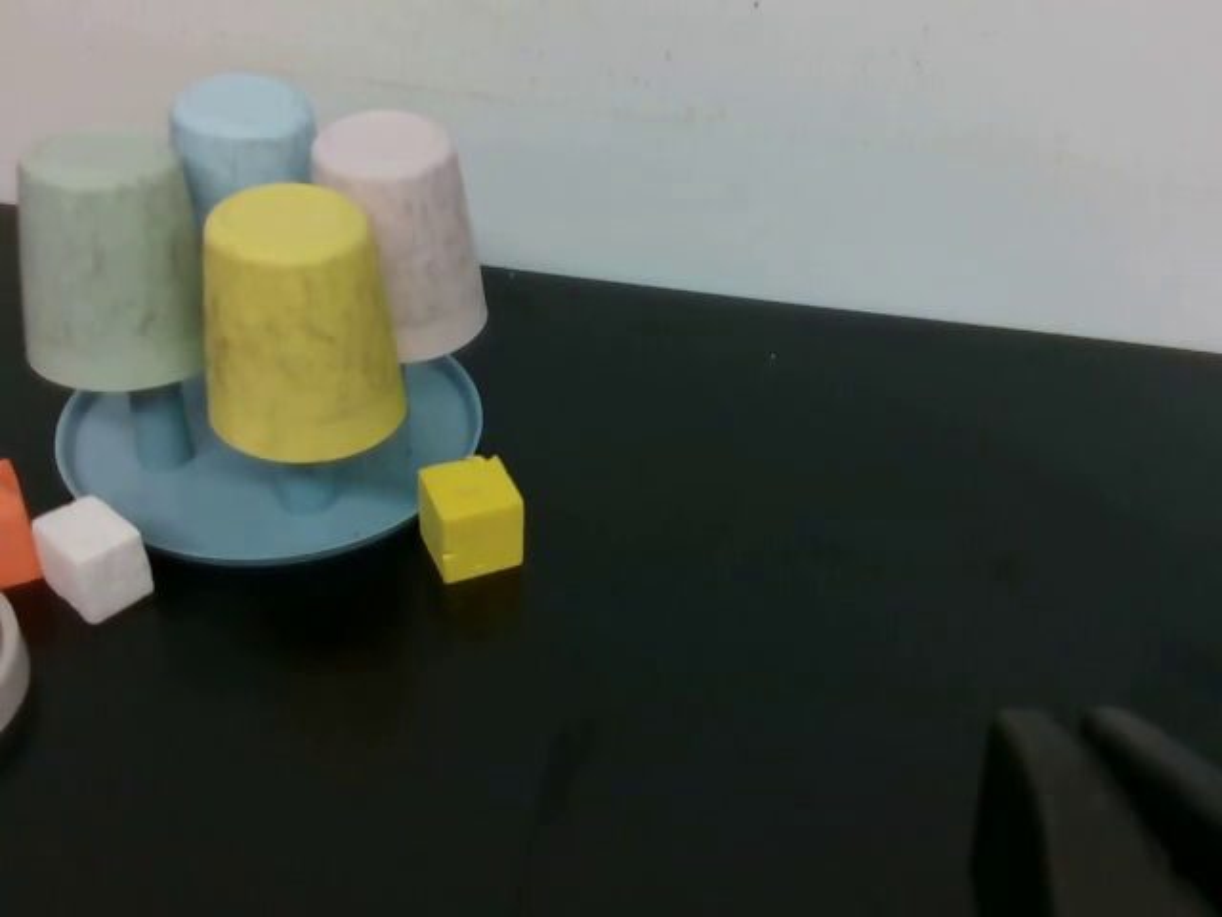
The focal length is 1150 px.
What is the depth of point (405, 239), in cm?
42.1
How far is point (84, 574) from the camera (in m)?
0.39
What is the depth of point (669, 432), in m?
0.53
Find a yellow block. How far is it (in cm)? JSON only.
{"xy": [472, 511], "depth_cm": 43.2}
